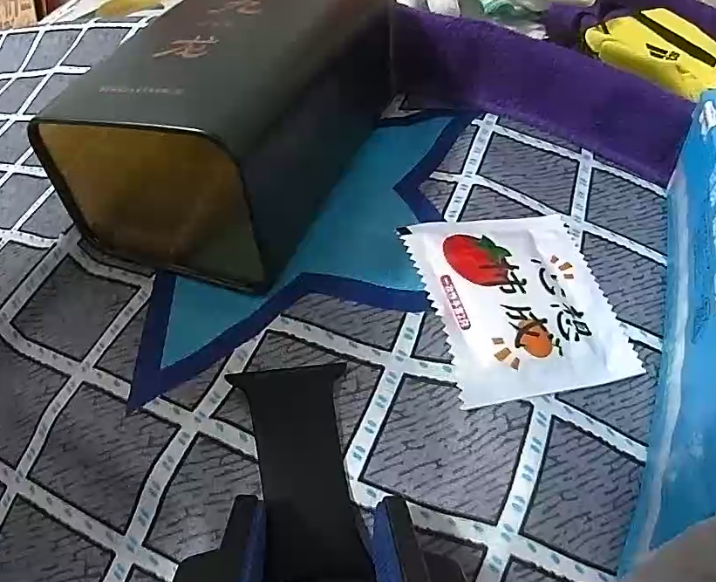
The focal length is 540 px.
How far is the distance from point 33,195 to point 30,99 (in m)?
0.105

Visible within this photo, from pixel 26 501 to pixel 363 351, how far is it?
105 millimetres

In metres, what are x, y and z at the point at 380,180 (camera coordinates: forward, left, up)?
(0.195, -0.009, 0.041)

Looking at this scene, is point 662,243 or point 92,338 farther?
point 662,243

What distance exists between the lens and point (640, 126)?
186 millimetres

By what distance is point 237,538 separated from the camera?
94 mm

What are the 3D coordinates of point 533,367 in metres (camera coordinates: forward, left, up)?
(0.140, -0.048, -0.020)

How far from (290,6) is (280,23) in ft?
0.049

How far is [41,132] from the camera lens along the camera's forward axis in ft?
0.453

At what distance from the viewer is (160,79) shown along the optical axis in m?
0.136

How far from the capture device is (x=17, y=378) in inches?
5.67

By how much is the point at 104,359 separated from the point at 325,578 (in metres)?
0.093

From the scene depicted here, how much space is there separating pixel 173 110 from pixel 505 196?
0.116 metres

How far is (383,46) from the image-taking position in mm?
192

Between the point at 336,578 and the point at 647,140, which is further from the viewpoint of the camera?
the point at 647,140

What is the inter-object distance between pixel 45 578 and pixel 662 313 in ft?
0.660

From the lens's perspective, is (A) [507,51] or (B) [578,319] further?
(A) [507,51]

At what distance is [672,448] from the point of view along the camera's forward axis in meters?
0.102

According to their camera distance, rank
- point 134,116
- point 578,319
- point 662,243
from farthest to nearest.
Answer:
1. point 662,243
2. point 578,319
3. point 134,116

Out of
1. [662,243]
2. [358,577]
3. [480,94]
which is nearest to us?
[358,577]

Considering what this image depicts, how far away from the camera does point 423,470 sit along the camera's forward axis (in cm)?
12.5

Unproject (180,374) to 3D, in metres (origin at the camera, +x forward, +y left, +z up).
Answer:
(0.146, 0.050, -0.023)

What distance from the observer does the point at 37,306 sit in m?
0.163
